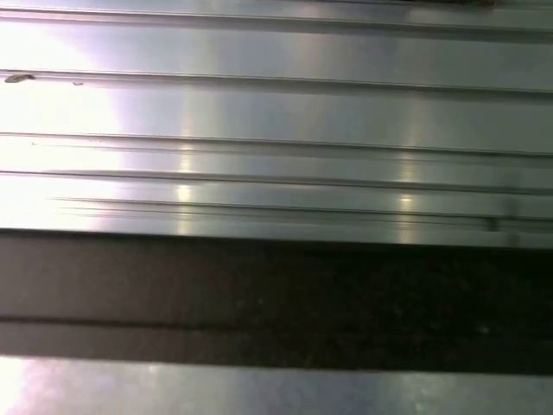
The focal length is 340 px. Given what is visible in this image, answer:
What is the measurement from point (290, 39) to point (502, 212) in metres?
0.185

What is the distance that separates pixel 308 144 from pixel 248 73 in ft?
0.194

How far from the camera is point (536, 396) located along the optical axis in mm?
183

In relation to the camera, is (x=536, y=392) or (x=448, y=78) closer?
(x=536, y=392)

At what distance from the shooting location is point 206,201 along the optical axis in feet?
0.767

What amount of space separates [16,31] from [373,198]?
0.255 metres

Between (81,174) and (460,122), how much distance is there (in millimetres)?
252

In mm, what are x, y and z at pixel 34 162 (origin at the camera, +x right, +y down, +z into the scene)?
(-162, -33, 226)

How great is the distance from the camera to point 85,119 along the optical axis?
0.217m

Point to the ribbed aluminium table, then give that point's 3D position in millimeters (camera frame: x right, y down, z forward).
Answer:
(276, 112), at (0, -63, 216)

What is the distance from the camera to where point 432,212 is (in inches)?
9.25

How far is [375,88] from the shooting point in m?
0.215

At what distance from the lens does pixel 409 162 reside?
230 mm

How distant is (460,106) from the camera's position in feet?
0.709

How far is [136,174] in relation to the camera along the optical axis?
0.227 meters

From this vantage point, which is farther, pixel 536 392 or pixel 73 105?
pixel 73 105

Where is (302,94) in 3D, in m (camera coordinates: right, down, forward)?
(0.017, -0.074, 0.216)
